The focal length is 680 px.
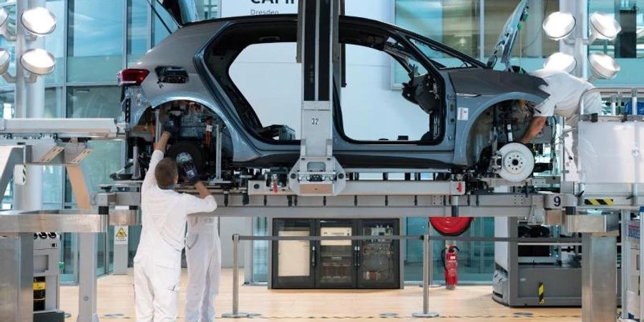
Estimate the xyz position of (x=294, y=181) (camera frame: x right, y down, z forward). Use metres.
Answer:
(-0.19, 0.14, 4.72)

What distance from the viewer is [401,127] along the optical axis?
33.3ft

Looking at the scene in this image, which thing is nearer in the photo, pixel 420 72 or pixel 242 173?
pixel 242 173

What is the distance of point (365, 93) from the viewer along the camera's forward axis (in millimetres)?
10359

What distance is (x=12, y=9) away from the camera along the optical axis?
12.3 meters

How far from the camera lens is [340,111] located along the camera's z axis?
5.14m

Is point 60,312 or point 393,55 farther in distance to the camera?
point 60,312

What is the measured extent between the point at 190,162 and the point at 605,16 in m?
4.55

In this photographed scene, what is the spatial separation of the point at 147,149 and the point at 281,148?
42.2 inches

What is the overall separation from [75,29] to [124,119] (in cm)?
773

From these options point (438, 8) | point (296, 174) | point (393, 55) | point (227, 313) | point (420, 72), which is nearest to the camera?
point (296, 174)

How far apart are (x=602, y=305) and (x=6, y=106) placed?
10974mm

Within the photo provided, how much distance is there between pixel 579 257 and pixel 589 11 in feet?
15.0

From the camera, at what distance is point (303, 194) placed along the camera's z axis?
4.76 m

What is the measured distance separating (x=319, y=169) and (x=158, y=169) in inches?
44.2

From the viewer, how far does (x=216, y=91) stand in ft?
16.4

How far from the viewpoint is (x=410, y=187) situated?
491 centimetres

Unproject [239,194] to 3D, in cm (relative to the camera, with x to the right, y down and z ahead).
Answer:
(-64, 26, 523)

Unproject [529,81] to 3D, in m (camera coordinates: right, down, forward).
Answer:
(1.54, -0.59, 5.04)

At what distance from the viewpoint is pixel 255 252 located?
458 inches

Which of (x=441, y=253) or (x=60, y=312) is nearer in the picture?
(x=60, y=312)

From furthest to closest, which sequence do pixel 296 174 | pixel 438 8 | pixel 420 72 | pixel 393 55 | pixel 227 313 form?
pixel 438 8
pixel 227 313
pixel 420 72
pixel 393 55
pixel 296 174

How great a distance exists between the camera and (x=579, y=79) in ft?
16.8
